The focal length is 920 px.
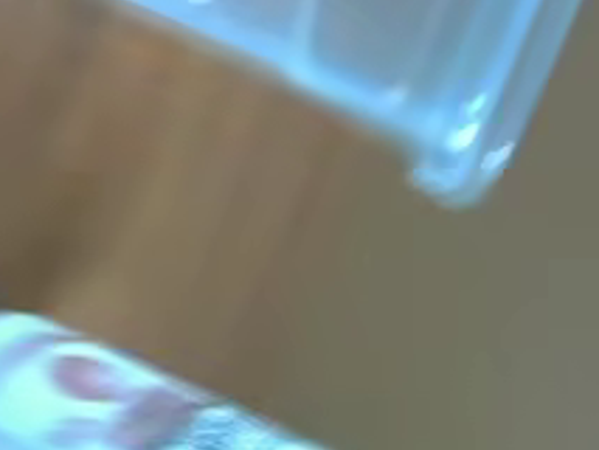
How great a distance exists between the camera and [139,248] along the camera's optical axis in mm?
316

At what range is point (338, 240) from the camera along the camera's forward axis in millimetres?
603

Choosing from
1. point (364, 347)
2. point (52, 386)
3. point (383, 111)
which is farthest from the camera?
point (364, 347)

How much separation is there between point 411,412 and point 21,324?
1.319 ft

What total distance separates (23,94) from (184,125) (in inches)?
3.99

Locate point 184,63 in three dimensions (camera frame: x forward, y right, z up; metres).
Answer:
(0.284, -0.036, 0.049)

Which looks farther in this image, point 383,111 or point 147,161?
point 147,161

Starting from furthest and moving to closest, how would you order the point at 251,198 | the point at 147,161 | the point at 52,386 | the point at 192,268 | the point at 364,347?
the point at 364,347, the point at 251,198, the point at 192,268, the point at 147,161, the point at 52,386

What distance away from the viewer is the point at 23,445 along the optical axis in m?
0.196

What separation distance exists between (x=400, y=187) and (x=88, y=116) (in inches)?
14.63

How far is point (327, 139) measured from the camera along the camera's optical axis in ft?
1.686

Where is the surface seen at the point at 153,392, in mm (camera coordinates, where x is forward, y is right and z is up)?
(221, -36, -41)

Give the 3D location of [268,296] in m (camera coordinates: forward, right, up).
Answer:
(0.543, -0.019, -0.043)

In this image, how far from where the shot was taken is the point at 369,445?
600mm

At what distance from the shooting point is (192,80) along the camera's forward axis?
0.297 metres

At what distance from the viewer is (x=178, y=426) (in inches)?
8.27

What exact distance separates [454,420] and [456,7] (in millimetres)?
479

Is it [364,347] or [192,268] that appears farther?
[364,347]

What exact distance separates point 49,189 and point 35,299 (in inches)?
1.43

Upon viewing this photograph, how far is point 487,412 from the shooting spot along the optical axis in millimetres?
579

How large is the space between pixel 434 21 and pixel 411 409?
47.9 cm

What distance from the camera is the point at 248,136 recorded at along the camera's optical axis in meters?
0.378
